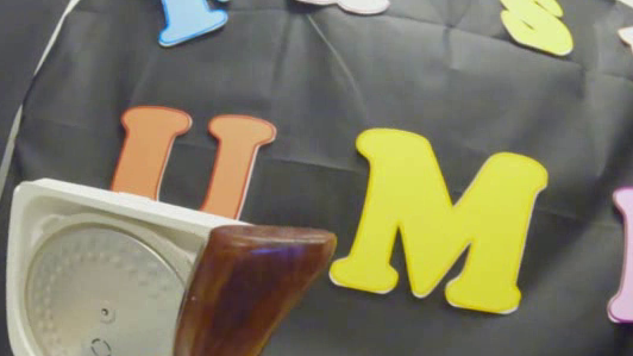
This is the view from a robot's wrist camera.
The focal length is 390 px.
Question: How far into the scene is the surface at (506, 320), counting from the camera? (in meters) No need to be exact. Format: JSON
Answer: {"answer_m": 0.58}

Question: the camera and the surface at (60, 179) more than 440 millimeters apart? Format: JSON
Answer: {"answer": true}

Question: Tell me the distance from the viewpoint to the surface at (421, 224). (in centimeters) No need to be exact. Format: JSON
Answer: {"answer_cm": 64}

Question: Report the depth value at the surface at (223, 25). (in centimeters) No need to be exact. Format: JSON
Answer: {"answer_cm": 79}

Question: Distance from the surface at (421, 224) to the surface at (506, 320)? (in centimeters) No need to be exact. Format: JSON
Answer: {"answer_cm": 26}

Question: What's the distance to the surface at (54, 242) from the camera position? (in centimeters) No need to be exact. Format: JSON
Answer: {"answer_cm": 25}

